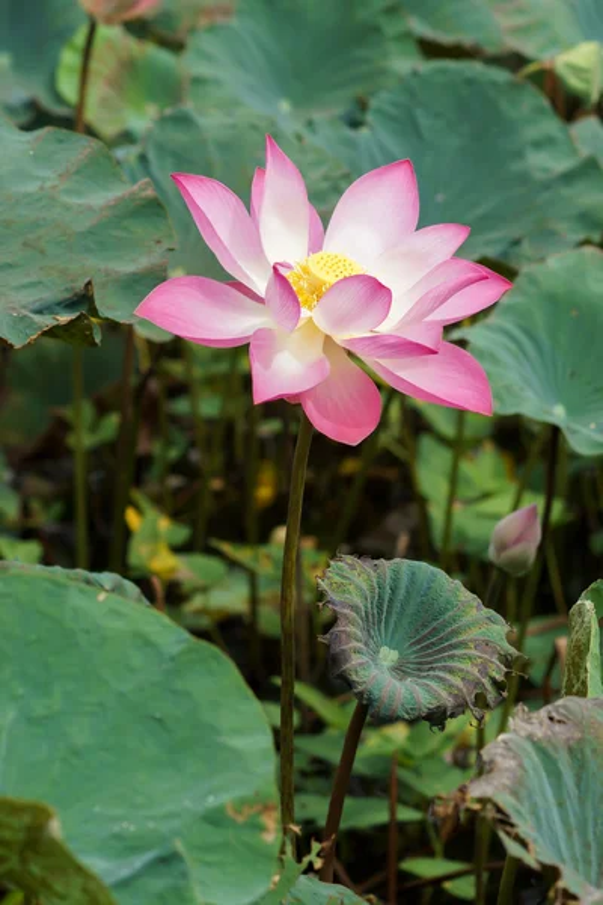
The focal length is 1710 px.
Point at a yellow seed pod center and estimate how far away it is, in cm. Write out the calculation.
Position in the image: (320, 276)
Opposite edges: (296, 290), (350, 260)
Size in the image = √((350 − 296)² + (290 − 260)²) = 62 px
Physical size ≈ 3.5 cm
Distance = focal length × physical size ÷ size in the image = 1710 × 3.5 ÷ 62 = 96.5 cm
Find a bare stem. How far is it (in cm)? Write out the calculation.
Position in the image: (290, 628)
Opposite edges: (290, 839), (302, 414)
Size in the image = √((302 − 290)² + (839 − 414)²) = 425 px
Physical size ≈ 23.1 cm
Distance = focal length × physical size ÷ size in the image = 1710 × 23.1 ÷ 425 = 92.9 cm
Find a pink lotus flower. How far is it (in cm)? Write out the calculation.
Position in the image: (330, 294)
Opposite edges: (174, 180), (487, 382)
Size in the image = √((487 − 174)² + (382 − 180)²) = 373 px
Physical size ≈ 20.2 cm
Distance = focal length × physical size ÷ size in the image = 1710 × 20.2 ÷ 373 = 92.6 cm
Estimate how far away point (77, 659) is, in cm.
81.0
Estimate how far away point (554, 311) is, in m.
1.261
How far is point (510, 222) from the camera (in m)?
1.415
